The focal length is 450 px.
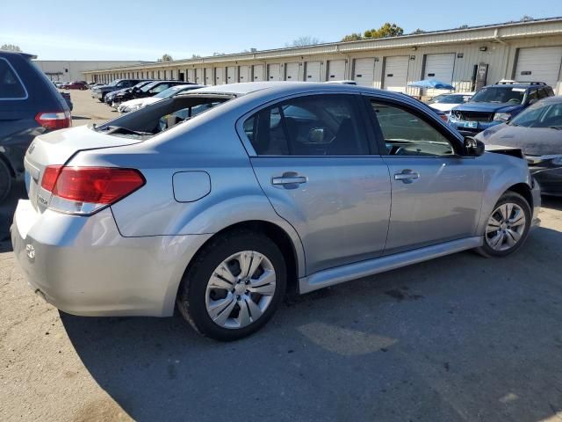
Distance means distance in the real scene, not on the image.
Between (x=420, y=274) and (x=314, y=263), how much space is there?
1.44m

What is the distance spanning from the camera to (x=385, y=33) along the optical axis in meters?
56.1

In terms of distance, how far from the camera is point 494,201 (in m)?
4.20

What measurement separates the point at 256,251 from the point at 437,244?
184 centimetres

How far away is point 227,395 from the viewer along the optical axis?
2.47 metres

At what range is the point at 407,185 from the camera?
3.48 metres

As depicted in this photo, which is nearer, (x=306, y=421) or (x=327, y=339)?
(x=306, y=421)

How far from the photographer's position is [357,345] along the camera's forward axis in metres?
2.97

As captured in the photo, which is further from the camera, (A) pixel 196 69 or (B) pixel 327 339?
(A) pixel 196 69

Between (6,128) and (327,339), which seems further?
(6,128)

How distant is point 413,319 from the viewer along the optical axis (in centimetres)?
333

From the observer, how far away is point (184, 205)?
2531 mm

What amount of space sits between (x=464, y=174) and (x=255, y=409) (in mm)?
2647

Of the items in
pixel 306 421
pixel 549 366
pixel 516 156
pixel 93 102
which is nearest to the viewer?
pixel 306 421

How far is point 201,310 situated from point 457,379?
1567 millimetres

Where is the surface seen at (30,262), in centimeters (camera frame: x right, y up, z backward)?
(-140, -29, -252)

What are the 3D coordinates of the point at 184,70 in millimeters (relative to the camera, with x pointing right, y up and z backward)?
(-12354, 17995, -58094)

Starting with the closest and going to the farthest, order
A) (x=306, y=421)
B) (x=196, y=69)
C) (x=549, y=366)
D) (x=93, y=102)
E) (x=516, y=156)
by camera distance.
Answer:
(x=306, y=421) → (x=549, y=366) → (x=516, y=156) → (x=93, y=102) → (x=196, y=69)

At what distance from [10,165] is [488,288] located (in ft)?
17.5

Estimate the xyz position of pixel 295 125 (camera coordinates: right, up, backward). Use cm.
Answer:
(10, 59, -311)

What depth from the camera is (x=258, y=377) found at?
2625mm

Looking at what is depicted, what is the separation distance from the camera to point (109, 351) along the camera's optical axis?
2844 mm

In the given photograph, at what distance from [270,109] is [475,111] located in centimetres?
1101
